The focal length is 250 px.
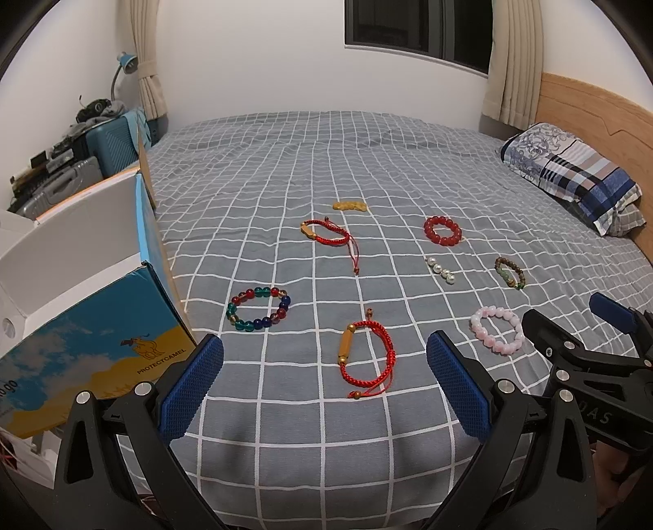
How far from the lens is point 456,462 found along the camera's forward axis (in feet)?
0.41

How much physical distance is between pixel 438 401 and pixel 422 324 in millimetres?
87

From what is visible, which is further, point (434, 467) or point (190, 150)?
point (190, 150)

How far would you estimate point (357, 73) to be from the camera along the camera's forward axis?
934 mm

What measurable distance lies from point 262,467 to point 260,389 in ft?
0.22

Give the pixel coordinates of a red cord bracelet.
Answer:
(365, 357)

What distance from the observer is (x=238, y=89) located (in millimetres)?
958

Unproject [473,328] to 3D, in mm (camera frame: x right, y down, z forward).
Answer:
(156, 64, 224)

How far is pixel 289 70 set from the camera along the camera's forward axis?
36.11 inches

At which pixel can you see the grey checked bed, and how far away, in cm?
[367,162], 66.9 cm

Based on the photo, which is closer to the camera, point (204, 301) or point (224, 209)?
point (204, 301)

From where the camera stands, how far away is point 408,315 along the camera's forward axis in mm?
248

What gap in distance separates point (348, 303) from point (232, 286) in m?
0.13

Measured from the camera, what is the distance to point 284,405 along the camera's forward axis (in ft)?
0.56

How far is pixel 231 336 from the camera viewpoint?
0.741 feet

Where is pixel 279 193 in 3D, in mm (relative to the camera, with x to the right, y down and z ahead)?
(-89, -145, 472)

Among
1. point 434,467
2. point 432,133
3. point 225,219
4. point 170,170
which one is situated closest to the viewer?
point 434,467

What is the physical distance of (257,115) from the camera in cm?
101.5

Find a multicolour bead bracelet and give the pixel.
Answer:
[258,308]
